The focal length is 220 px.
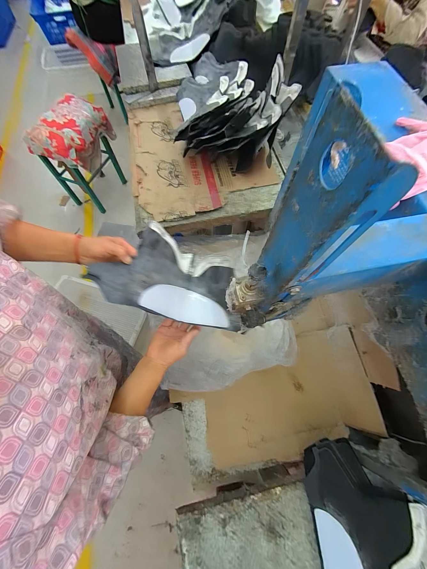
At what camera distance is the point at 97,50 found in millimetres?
1466

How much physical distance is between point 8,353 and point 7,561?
0.457ft

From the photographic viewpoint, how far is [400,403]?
463mm

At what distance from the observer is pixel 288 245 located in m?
0.195

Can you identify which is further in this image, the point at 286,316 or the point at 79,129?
the point at 79,129

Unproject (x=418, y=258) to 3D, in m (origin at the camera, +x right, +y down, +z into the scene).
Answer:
(0.218, -0.028, 0.230)

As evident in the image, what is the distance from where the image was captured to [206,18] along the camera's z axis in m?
0.880

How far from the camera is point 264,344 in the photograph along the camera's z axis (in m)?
0.622

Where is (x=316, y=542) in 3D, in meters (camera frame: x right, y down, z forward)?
(0.201, 0.503, 0.420)

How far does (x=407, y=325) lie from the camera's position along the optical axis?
0.964 feet

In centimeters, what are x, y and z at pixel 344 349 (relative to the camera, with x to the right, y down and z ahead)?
(33.3, 16.6, 54.9)

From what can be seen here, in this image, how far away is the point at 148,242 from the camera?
0.433 meters

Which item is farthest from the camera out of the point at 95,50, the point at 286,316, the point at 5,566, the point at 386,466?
the point at 95,50

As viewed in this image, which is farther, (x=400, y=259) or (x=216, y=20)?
(x=216, y=20)

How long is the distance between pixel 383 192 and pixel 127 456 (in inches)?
16.19

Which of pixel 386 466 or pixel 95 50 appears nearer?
pixel 386 466

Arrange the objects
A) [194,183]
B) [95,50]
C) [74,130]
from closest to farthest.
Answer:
[194,183], [74,130], [95,50]

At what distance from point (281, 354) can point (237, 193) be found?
52.1 centimetres

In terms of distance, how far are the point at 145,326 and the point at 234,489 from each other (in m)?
0.992

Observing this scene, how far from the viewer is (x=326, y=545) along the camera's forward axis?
15.72 inches

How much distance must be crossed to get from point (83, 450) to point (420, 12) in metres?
1.781

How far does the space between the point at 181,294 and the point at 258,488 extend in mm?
446

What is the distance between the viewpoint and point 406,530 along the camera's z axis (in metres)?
0.380
